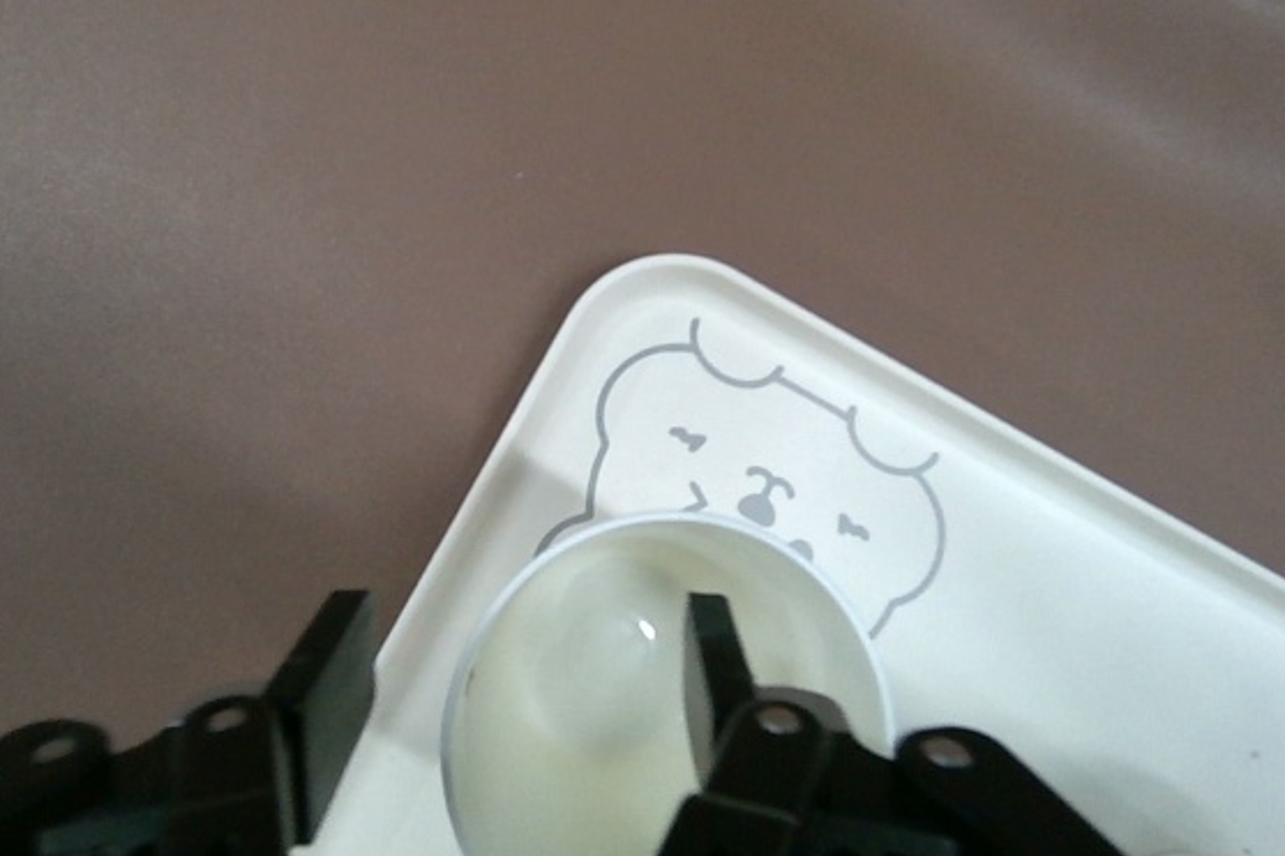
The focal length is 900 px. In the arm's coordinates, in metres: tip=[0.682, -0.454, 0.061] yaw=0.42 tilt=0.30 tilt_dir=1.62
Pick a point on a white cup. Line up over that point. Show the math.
White cup: at (566, 753)
Going straight down, the gripper lands at: (515, 628)
Gap right in the picture ~ 0.012 m
Gap up in the picture ~ -0.029 m
Picture right, in the arm's axes = (cos(yaw), sin(yaw)) = (cos(0.42), sin(0.42)) = (0.913, 0.408)
Picture up, in the arm's axes = (-sin(yaw), cos(yaw)) = (-0.408, 0.913)
Move = gap right * picture right + gap up * picture up = 0.012 * (0.913, 0.408) + (-0.029) * (-0.408, 0.913) = (0.023, -0.022) m
Target = tip + move = (0.682, -0.454) + (0.023, -0.022) = (0.705, -0.476) m
Length of the move = sqrt(0.023**2 + (-0.022)**2) = 0.032 m
Lined up already (within 0.02 m)? 0.032 >= 0.02, so no
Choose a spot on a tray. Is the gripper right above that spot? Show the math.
Tray: at (1043, 610)
Going straight down, the gripper lands at: (515, 628)
Gap right in the picture ~ 0.144 m
Gap up in the picture ~ -0.002 m
Picture right, in the arm's axes = (cos(yaw), sin(yaw)) = (cos(0.42), sin(0.42)) = (0.913, 0.408)
Picture up, in the arm's axes = (-sin(yaw), cos(yaw)) = (-0.408, 0.913)
Move = gap right * picture right + gap up * picture up = 0.144 * (0.913, 0.408) + (-0.002) * (-0.408, 0.913) = (0.132, 0.057) m
Target = tip + move = (0.682, -0.454) + (0.132, 0.057) = (0.814, -0.397) m
Length of the move = sqrt(0.132**2 + 0.057**2) = 0.144 m
Lined up (within 0.02 m)? 0.144 >= 0.02, so no
